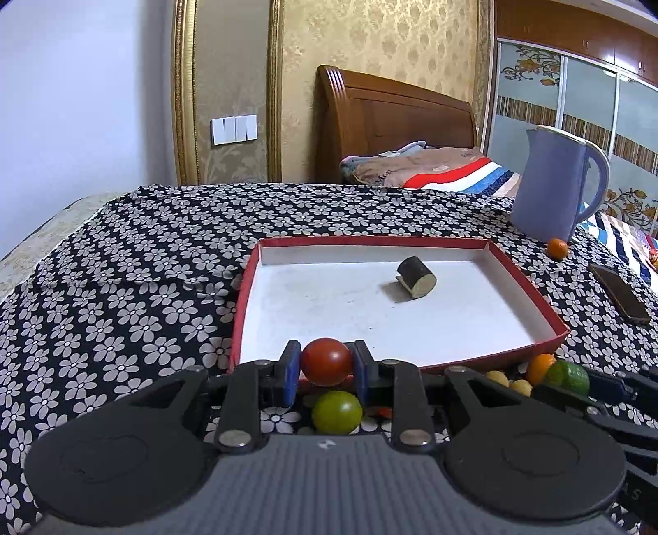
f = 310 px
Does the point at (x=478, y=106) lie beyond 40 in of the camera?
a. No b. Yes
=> b. Yes
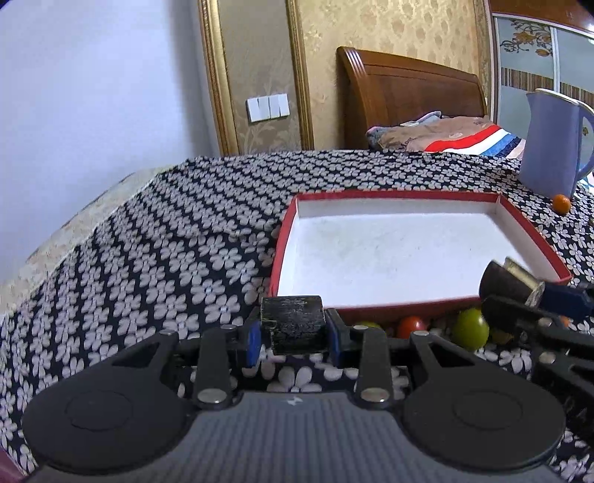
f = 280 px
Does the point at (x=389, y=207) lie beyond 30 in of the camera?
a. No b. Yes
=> a. No
